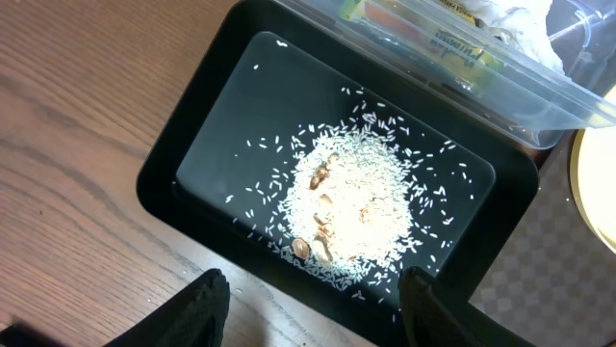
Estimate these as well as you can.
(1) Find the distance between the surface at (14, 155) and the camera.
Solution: 28 cm
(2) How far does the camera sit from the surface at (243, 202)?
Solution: 28 cm
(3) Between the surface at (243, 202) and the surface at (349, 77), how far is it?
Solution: 14 cm
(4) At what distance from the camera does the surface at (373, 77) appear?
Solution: 26 cm
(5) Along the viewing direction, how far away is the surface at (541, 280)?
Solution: 28 cm
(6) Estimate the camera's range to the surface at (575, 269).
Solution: 28 cm
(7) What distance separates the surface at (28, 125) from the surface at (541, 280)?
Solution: 48 cm
